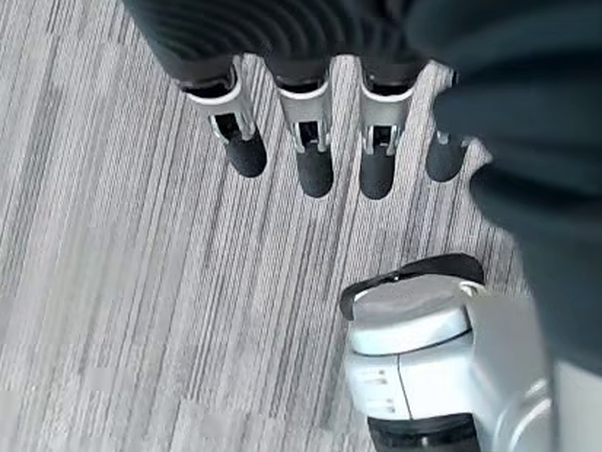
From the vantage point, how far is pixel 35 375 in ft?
2.002

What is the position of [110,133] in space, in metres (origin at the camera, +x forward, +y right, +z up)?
(0.629, -0.241, 0.117)

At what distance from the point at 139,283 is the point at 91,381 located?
135 millimetres

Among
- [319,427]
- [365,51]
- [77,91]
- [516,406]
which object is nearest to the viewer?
[365,51]

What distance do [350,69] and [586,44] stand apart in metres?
0.559

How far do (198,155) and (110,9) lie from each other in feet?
0.746

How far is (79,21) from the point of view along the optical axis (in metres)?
0.653

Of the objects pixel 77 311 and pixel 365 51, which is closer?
pixel 365 51

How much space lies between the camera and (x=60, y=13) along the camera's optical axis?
658 millimetres

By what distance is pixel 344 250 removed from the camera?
561 millimetres

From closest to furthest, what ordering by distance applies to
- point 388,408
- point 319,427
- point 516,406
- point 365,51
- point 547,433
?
point 365,51 < point 547,433 < point 516,406 < point 388,408 < point 319,427

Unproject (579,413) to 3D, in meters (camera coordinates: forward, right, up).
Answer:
(0.098, 0.065, -0.044)

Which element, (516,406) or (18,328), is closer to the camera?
(516,406)

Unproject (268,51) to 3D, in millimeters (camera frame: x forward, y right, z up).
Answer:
(89, -6, 33)

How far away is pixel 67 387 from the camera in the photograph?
1.973ft

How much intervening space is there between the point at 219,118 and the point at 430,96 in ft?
1.536

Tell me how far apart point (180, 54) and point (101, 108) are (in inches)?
23.32

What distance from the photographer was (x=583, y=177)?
0.203 feet

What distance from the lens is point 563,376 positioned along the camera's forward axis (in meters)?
0.097

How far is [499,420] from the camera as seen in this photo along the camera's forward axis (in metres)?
0.204

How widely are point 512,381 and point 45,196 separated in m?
0.613

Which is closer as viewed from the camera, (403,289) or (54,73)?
(403,289)

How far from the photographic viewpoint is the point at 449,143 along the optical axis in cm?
21.4
